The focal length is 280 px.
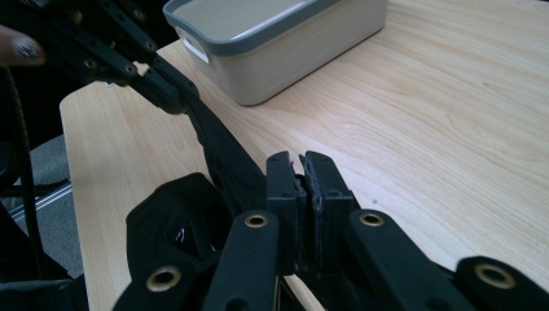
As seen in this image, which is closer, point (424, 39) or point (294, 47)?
point (294, 47)

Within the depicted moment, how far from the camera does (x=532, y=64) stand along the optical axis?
0.291 m

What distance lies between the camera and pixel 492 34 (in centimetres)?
33.6

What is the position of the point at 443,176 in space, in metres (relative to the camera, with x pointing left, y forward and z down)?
(-0.140, 0.231, 0.018)

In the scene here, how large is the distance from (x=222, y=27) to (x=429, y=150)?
34.0 centimetres

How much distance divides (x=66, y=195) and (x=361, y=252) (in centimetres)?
154.2

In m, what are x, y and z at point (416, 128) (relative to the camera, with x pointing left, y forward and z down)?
(-0.136, 0.268, -0.025)

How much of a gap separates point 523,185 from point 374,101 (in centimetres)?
14.6

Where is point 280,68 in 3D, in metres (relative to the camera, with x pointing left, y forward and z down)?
(-0.007, 0.316, -0.098)

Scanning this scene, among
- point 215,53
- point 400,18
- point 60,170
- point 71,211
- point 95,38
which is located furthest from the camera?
point 60,170

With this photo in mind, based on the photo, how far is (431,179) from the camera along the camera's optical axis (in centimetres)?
23.2

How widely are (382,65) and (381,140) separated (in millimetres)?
123

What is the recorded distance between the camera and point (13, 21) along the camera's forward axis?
14.8 centimetres

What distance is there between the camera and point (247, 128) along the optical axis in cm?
31.5

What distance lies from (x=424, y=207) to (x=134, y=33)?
0.812 ft

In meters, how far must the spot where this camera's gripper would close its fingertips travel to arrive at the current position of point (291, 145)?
0.175

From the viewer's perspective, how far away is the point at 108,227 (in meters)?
0.267

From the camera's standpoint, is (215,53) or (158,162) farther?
(158,162)

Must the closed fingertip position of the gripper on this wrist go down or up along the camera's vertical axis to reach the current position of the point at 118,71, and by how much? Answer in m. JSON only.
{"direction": "up", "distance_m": 0.059}

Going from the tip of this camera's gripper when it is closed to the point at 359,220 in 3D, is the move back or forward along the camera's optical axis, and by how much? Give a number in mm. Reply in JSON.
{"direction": "back", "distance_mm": 41}

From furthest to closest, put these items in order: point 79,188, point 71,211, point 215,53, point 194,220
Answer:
point 71,211 > point 79,188 > point 215,53 > point 194,220

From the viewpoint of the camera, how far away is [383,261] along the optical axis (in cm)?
5.7

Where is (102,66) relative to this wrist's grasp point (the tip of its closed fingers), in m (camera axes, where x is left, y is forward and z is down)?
(0.115, 0.061, -0.062)

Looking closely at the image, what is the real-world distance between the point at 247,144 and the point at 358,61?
0.180m

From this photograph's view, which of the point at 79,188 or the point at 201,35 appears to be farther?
the point at 79,188

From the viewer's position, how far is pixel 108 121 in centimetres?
38.0

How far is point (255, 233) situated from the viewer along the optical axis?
0.067m
